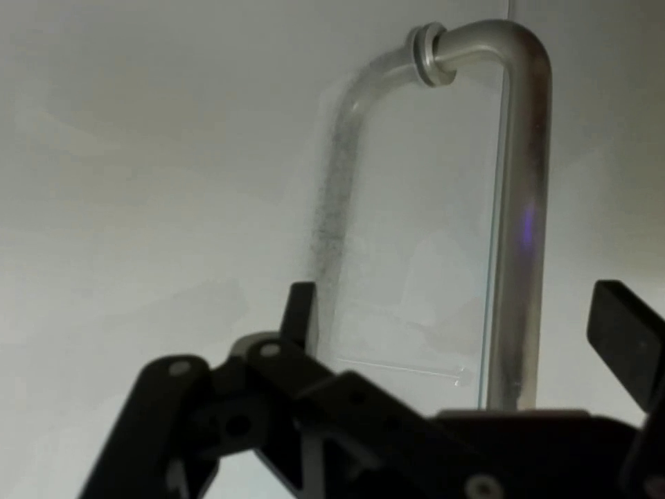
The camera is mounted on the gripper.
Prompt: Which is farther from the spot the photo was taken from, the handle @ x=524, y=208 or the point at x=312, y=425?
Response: handle @ x=524, y=208

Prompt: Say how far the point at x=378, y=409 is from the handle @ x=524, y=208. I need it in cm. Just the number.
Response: 14.5

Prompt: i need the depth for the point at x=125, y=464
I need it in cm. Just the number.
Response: 8.3

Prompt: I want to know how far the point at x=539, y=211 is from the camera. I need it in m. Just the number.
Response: 0.207

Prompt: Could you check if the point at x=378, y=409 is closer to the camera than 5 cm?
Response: no

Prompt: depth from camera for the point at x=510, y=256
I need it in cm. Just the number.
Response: 20.4

